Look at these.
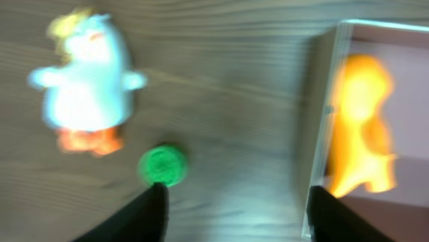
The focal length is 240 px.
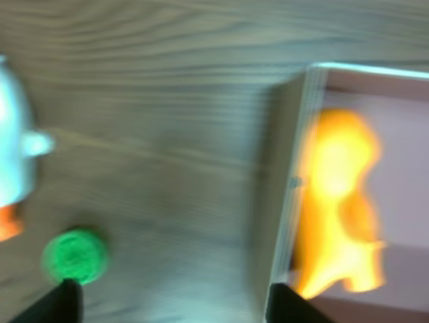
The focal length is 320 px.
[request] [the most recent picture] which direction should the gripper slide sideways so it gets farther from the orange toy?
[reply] Left
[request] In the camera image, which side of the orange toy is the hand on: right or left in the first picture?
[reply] Left
